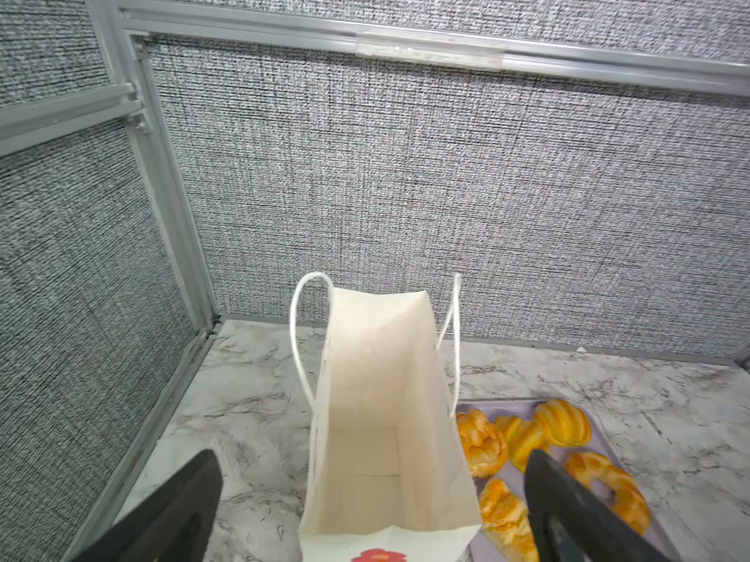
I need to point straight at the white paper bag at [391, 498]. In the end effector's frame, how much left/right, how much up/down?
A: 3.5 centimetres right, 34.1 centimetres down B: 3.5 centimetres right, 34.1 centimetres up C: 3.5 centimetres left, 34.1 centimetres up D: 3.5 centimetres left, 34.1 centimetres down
A
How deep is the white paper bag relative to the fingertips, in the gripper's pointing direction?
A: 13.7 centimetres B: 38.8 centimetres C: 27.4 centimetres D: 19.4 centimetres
D
